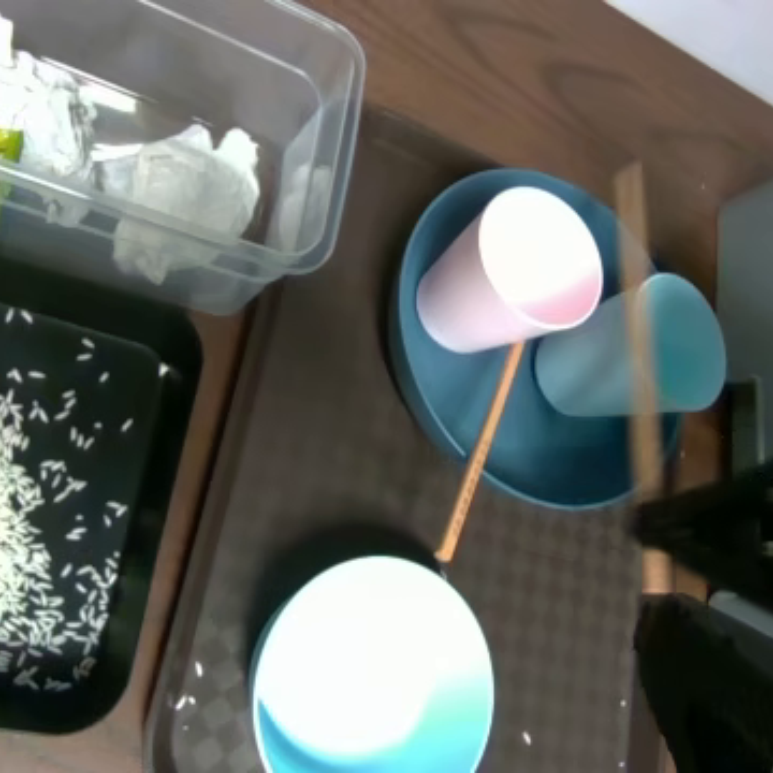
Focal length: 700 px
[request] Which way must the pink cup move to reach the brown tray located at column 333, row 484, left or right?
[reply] left
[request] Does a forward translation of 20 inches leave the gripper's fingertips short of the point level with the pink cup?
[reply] no
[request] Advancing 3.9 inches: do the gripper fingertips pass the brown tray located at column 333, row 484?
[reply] no
